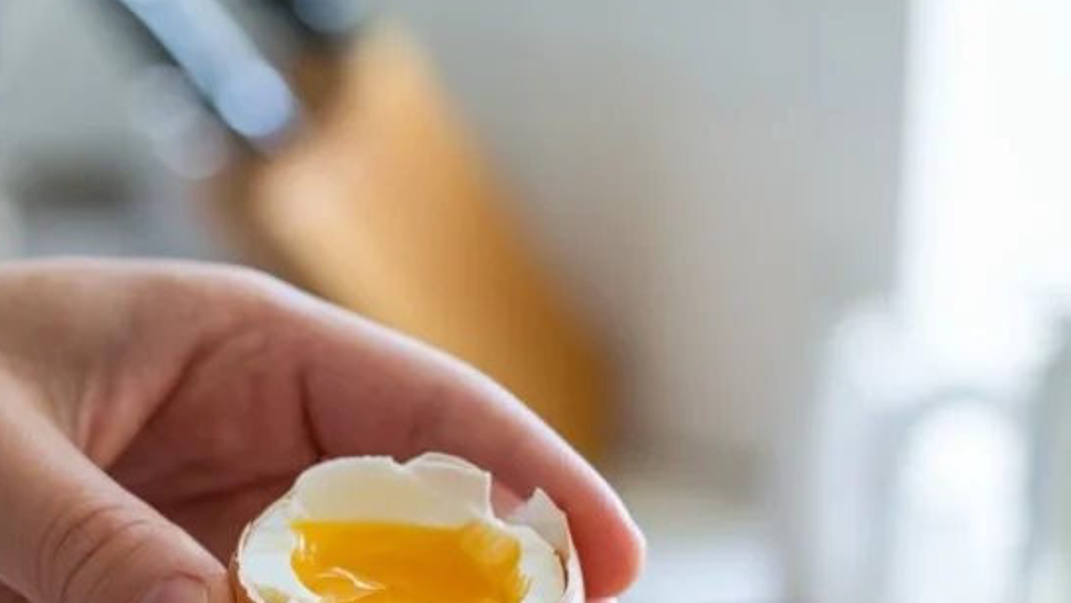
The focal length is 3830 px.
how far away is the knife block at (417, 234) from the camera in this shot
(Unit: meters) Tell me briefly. Somewhere near 1.21 m.
